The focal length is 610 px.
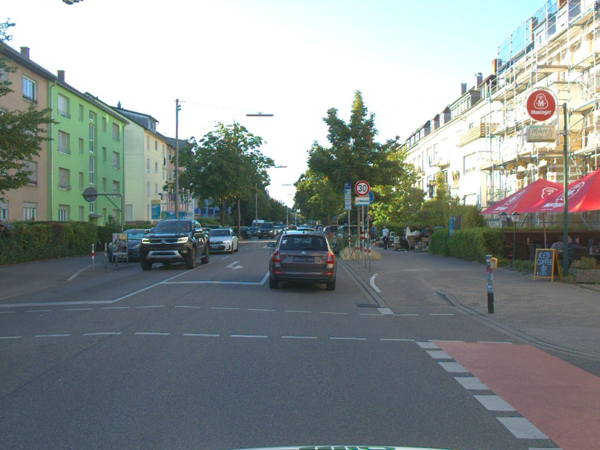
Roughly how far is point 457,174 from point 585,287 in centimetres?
3537

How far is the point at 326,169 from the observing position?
2925cm

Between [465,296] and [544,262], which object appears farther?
[544,262]

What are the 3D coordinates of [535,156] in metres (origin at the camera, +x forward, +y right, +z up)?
(29.51, 11.61, 3.23)

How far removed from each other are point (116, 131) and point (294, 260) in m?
52.1

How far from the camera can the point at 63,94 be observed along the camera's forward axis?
1879 inches

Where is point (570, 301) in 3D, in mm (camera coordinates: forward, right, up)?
(12498, 5635, -1522)

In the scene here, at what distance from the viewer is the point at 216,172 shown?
53751mm

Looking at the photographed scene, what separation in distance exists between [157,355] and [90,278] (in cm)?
1306

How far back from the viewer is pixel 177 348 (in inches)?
298

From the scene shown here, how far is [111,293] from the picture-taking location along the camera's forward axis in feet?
47.6

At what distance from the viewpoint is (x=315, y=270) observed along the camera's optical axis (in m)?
14.5

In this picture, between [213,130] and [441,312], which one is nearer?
[441,312]

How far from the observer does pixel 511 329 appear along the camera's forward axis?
9.85m

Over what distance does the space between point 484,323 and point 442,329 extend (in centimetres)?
112

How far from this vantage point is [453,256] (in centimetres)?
2754

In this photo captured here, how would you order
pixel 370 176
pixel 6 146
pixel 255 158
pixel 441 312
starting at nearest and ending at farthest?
pixel 441 312, pixel 6 146, pixel 370 176, pixel 255 158

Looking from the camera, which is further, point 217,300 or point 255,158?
point 255,158

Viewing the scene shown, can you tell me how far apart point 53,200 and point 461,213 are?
3035 cm

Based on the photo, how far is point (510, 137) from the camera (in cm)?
3726

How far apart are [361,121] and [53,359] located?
23.7 meters

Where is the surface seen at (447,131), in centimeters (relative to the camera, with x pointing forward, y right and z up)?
(5797, 1426, 862)

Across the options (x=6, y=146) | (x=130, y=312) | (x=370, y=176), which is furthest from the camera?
(x=370, y=176)
